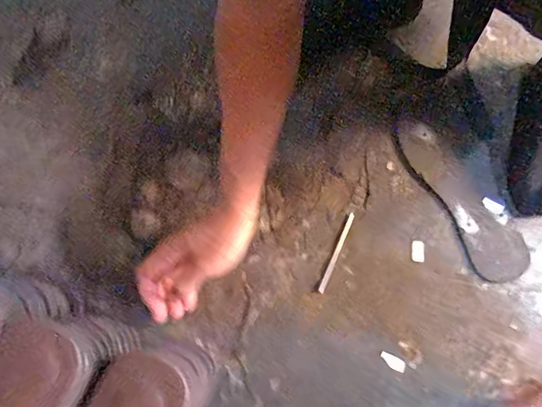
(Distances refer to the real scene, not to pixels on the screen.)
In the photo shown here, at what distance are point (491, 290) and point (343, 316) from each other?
0.588 feet

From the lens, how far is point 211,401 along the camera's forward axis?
0.494 metres

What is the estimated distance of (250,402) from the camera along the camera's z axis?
0.494m

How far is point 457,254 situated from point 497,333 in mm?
98

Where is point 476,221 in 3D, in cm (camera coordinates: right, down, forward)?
(25.4, 2.3, 54.9)

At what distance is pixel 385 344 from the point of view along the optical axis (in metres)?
0.509

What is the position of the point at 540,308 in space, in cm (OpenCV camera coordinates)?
(31.6, 12.3, 52.2)

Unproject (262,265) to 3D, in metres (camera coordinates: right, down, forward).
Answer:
(-0.011, 0.076, 0.545)

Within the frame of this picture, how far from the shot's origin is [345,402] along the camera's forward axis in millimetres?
489

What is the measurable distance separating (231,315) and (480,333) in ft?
0.951

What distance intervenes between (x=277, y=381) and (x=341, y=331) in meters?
0.091

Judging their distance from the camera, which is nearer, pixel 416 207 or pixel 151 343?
pixel 151 343

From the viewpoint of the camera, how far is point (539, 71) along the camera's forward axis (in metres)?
0.534

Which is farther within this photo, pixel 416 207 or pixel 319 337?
pixel 416 207

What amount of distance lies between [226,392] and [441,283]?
280 mm

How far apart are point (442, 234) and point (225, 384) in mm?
314

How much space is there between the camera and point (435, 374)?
0.500m

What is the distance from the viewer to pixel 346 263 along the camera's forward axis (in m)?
0.539

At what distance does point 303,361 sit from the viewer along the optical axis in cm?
50.5

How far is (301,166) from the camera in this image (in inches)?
22.45
